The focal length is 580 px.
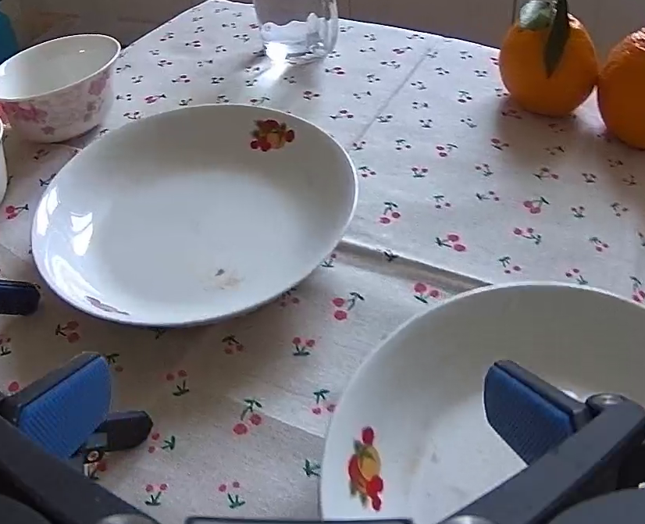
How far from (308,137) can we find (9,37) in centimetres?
153.9

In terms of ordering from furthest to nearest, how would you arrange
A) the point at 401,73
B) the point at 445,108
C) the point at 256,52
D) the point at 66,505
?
the point at 256,52 → the point at 401,73 → the point at 445,108 → the point at 66,505

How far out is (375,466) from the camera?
206 mm

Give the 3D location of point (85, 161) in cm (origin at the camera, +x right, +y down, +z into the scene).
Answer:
(-14.6, -6.1, 33.5)

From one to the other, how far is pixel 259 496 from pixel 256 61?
38.0cm

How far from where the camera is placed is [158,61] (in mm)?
494

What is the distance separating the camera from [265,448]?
0.235 meters

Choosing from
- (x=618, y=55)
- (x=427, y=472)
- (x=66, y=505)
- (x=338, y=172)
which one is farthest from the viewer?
(x=618, y=55)

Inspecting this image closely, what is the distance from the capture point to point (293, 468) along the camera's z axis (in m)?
0.228

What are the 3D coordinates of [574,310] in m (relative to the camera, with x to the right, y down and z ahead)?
(0.111, 0.022, 0.240)

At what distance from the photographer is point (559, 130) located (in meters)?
0.397

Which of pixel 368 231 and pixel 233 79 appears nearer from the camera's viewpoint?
pixel 368 231

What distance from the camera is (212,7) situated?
591 millimetres

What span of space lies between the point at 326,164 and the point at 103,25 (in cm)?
155.9

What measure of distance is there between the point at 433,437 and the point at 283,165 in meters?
0.194

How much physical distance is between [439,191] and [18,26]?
5.890ft

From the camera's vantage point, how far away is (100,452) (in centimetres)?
22.7

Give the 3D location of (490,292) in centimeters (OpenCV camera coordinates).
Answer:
(7.2, 1.3, 24.1)

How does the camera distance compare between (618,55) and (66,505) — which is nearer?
(66,505)

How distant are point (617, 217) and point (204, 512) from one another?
286 millimetres

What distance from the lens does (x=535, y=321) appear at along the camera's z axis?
24.3cm

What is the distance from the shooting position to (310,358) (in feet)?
0.880

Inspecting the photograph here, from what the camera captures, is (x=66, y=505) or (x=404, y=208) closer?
(x=66, y=505)
